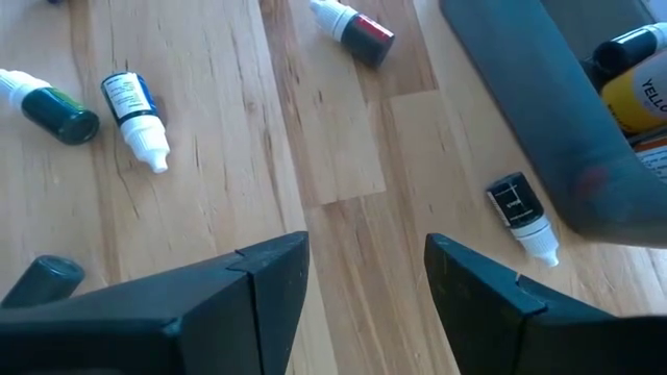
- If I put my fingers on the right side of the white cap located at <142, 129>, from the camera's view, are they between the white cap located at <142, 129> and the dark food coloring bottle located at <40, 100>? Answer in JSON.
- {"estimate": "no"}
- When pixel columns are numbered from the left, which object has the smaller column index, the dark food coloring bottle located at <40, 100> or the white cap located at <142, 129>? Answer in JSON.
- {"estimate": "the dark food coloring bottle"}
